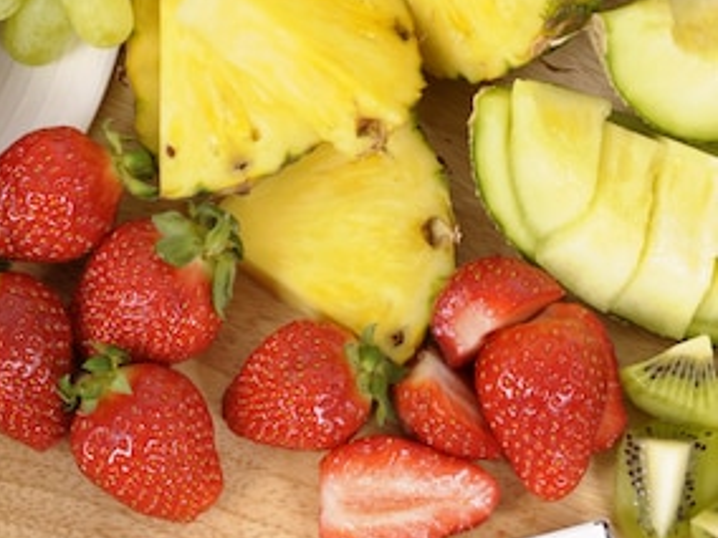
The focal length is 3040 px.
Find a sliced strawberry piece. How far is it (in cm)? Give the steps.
Location: (398, 496)
Endpoints: (319, 501), (499, 491)
Apparent span = √((499 − 319)² + (501 − 491)²) = 180 px
Real span ≈ 4.1 cm
Distance = focal length × real span ÷ apparent span = 3040 × 4.1 ÷ 180 = 69.2 cm
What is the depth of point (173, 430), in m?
0.682
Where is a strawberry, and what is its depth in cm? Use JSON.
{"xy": [51, 195], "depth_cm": 68.3}
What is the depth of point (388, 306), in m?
0.694
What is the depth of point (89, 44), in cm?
68.8
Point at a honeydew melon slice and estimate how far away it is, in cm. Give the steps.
Location: (554, 152)
Endpoints: (554, 84), (554, 231)
Apparent span = 231 − 84 = 147 px
Real span ≈ 3.3 cm
Distance = focal length × real span ÷ apparent span = 3040 × 3.3 ÷ 147 = 68.2 cm
